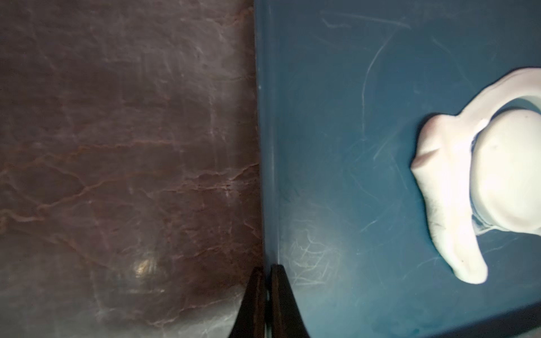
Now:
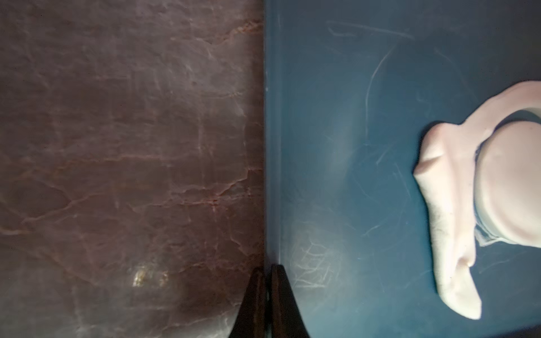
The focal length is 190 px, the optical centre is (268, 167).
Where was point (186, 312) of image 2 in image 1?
[202, 294]
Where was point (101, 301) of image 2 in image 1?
[119, 285]
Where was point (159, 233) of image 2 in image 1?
[173, 218]
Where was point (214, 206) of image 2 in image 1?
[227, 191]
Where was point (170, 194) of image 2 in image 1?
[183, 179]
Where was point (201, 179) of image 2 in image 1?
[213, 164]
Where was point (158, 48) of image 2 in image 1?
[167, 29]
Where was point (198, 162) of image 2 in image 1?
[211, 147]
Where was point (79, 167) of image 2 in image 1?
[91, 152]
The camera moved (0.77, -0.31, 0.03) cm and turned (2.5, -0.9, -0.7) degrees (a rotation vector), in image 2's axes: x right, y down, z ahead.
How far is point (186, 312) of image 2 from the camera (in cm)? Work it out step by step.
Match in image 1: (202, 294)
Lens distortion: small, but non-square pixels can throw off triangulation
Depth by eye ≈ 9.3 cm
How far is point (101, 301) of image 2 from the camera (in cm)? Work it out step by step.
Match in image 1: (119, 285)
Lens distortion: small, but non-square pixels can throw off triangulation
Depth by eye ≈ 8.6 cm
